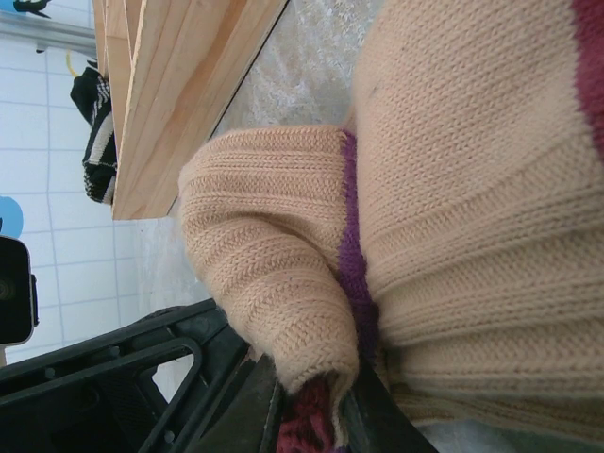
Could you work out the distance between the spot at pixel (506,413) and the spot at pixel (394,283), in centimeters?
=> 3.2
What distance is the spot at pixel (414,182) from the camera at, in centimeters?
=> 6.8
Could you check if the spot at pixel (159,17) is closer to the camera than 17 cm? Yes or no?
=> Yes
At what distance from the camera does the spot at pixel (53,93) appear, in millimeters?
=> 699
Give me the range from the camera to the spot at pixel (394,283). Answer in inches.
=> 2.9
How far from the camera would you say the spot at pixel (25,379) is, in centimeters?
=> 9.0
